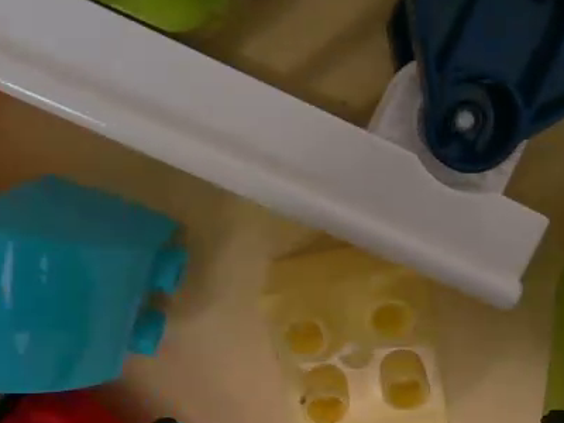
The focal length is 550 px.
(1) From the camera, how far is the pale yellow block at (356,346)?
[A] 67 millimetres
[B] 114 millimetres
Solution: B
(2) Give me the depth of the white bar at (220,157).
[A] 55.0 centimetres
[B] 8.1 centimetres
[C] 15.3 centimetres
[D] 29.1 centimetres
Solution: B
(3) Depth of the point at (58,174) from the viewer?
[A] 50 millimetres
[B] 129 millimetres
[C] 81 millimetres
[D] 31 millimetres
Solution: B
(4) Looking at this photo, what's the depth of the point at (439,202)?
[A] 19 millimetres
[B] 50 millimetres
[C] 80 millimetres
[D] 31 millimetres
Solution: C
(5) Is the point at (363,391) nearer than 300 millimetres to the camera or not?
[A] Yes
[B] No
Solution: A
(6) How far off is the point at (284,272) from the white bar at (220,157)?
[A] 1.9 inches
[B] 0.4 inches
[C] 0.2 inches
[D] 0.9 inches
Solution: A
